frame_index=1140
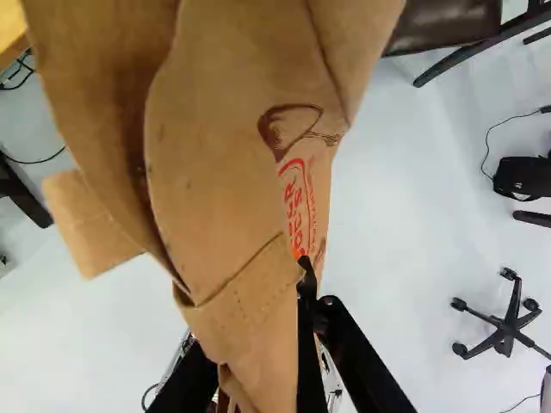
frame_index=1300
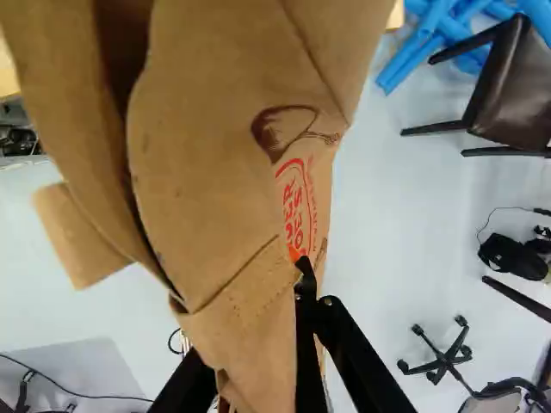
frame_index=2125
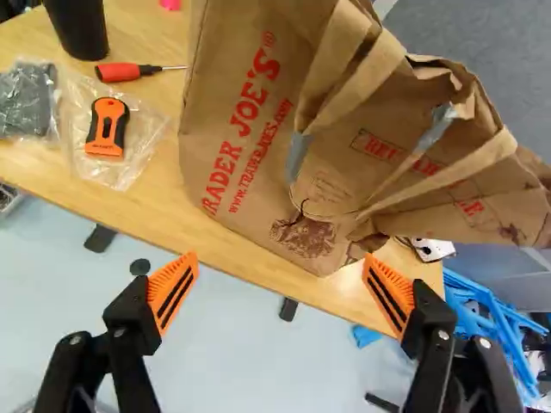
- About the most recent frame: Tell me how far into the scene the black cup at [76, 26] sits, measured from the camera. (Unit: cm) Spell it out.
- twenty-nine centimetres
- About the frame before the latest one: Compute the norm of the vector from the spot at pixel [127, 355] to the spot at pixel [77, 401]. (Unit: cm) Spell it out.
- sixty-two centimetres
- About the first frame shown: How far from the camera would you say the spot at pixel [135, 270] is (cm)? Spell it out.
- one hundred five centimetres
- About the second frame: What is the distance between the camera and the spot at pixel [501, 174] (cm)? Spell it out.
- one hundred twenty-seven centimetres
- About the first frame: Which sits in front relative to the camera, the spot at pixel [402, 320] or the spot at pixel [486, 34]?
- the spot at pixel [486, 34]
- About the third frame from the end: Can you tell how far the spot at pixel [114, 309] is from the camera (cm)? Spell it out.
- one hundred eight centimetres
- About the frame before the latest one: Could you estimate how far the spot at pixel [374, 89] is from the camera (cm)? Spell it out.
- one hundred seven centimetres
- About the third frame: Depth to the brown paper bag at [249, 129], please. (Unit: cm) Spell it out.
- twenty-four centimetres
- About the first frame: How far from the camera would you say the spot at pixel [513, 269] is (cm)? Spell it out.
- one hundred twenty-six centimetres
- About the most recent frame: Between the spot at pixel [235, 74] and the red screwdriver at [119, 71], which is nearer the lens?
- the spot at pixel [235, 74]
